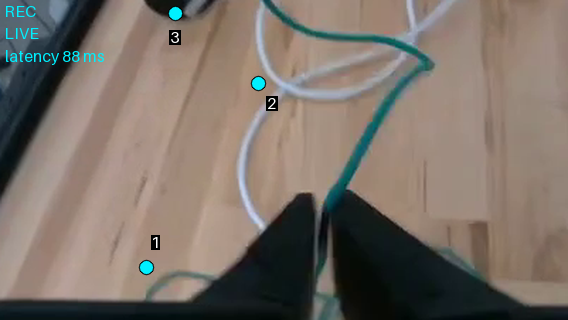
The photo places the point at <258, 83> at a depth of 350 millimetres.
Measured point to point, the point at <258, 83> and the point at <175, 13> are 114 millimetres apart.
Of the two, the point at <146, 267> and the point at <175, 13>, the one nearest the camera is the point at <146, 267>.
